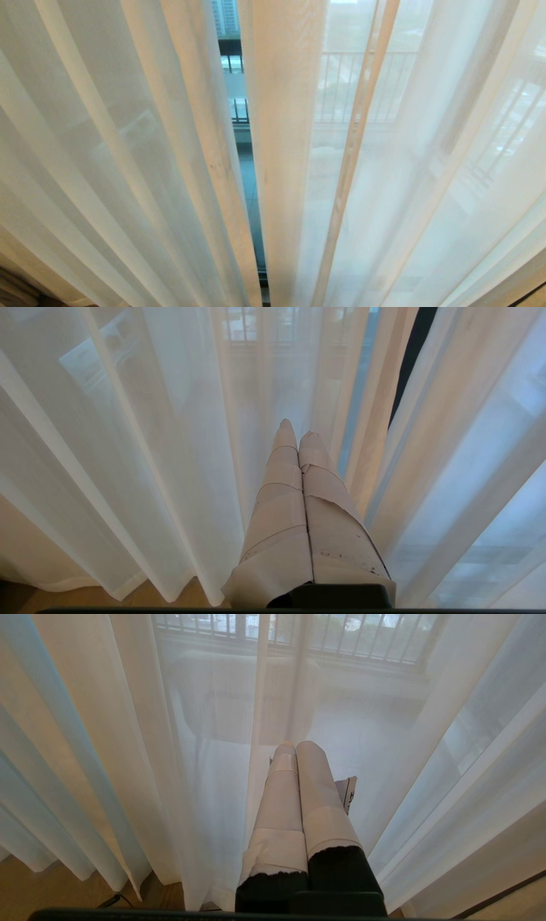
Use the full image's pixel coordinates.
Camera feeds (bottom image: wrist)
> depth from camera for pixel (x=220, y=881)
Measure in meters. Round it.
0.99 m
